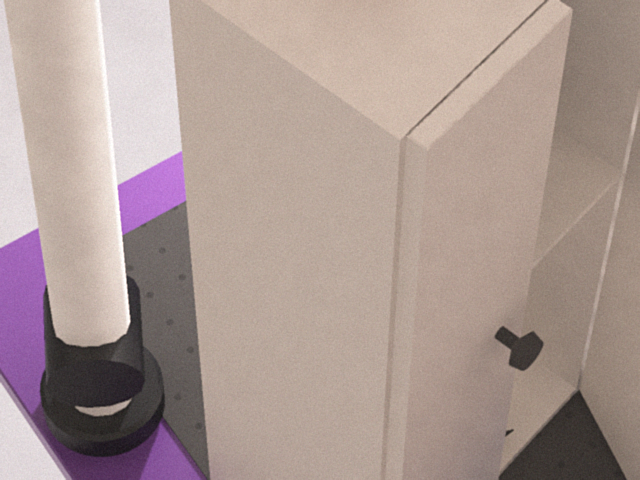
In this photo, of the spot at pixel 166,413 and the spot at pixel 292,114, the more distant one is the spot at pixel 166,413.
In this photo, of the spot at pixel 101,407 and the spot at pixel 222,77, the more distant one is the spot at pixel 101,407.
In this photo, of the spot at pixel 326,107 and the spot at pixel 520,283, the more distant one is the spot at pixel 520,283.
